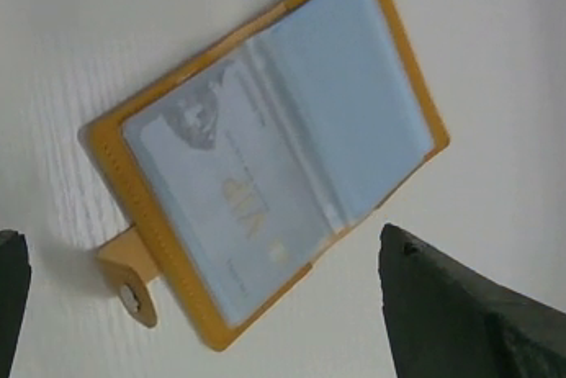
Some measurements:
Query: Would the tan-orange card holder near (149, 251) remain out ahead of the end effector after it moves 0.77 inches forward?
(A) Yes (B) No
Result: (A) Yes
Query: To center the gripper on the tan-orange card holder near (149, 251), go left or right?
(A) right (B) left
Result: (B) left
